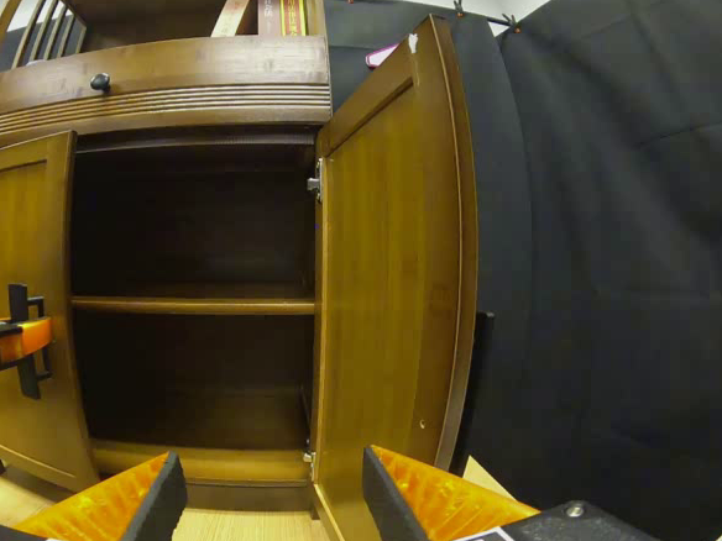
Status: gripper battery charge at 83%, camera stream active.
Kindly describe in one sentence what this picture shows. The picture shows an open, empty wooden cabinet beside a dark fabric backdrop, viewed from a gripper with orange and black fingers.
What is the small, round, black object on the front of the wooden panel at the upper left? It is a knob.
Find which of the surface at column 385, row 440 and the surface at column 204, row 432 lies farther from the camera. the surface at column 204, row 432
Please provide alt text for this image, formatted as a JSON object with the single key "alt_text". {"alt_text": "A brown wooden cabinet with its doors open and empty shelves inside, seen between orange and black gripper fingers, with black fabric hanging to the right."}
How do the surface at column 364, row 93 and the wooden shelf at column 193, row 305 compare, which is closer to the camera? the surface at column 364, row 93
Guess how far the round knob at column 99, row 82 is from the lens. ~35.2 cm
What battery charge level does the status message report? 83%
